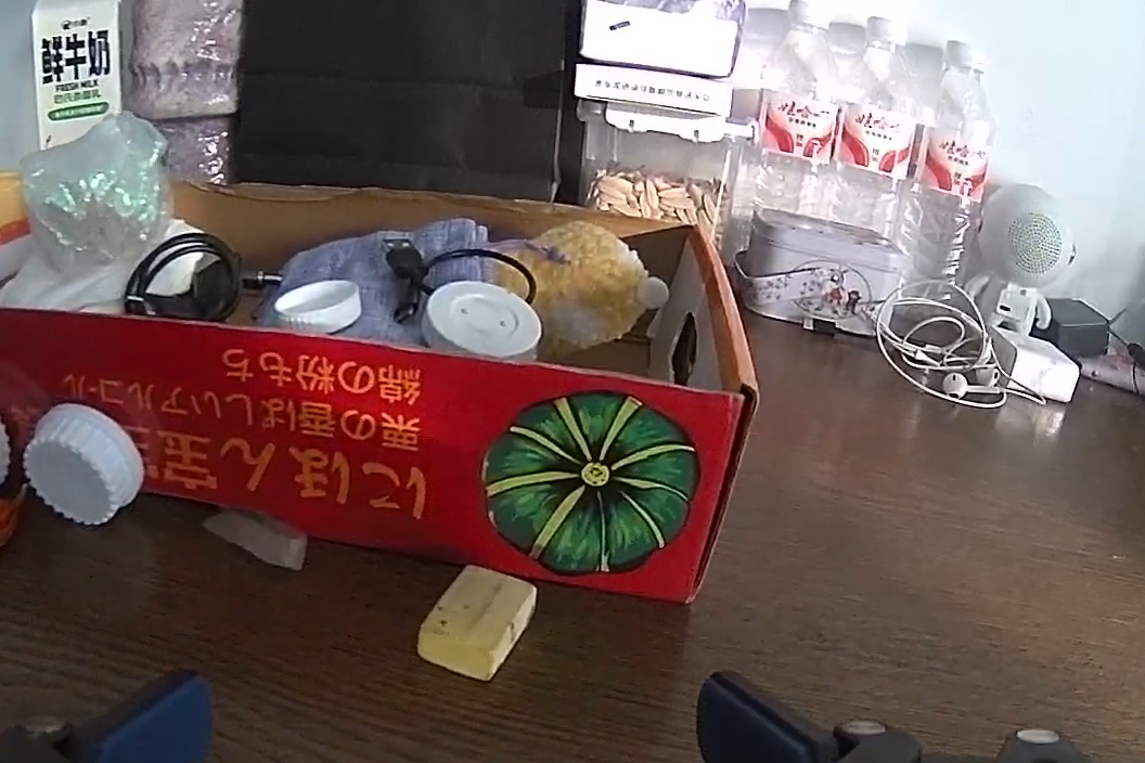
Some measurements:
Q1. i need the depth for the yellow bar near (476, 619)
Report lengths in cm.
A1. 21.0 cm.

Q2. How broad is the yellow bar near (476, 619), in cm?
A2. 2.4 cm.

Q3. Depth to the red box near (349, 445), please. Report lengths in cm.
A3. 23.2 cm.

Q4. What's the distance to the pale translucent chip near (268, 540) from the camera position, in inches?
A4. 9.4 in.

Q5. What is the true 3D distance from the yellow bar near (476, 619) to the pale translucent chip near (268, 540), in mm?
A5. 71 mm.

